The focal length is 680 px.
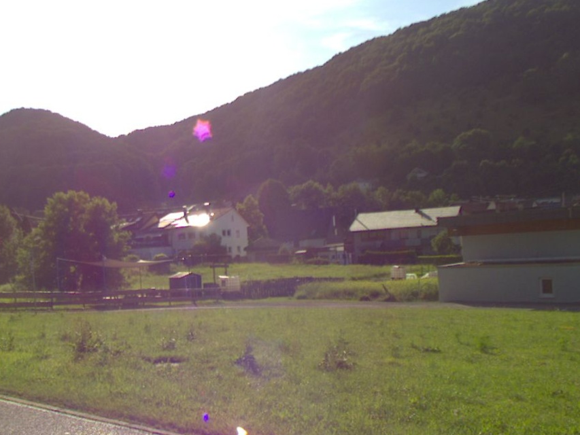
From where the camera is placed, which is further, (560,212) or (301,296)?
(301,296)

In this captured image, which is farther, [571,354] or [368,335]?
[368,335]

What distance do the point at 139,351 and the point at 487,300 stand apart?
96.7 ft

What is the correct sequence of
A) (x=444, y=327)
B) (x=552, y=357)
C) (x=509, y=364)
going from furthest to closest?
(x=444, y=327) > (x=552, y=357) > (x=509, y=364)

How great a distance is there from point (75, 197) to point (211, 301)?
24649 mm

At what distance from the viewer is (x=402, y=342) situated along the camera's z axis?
17.4 metres

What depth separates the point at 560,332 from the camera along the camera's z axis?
67.8 feet

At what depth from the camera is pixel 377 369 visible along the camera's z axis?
11409 millimetres

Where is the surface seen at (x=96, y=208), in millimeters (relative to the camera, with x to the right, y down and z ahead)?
(-16858, -824, 57262)

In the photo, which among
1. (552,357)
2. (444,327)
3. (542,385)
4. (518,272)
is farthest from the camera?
(518,272)

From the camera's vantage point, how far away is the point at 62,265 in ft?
177

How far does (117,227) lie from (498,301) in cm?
3602

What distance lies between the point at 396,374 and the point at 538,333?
10890 millimetres

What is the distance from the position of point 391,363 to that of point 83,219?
5269 centimetres

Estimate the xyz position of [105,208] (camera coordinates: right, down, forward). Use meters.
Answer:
(-16.78, -0.84, 59.78)

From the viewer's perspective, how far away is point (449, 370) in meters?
11.8

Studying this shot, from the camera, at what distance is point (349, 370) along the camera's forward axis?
11.2m

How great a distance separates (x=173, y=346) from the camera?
12568 millimetres

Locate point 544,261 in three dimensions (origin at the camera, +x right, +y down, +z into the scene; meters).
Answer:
(13.05, 2.30, 38.20)

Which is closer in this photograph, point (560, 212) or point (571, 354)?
point (571, 354)

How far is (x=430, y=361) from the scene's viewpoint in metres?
13.9

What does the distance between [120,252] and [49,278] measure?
6.58 meters

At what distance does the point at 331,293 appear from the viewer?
147 feet
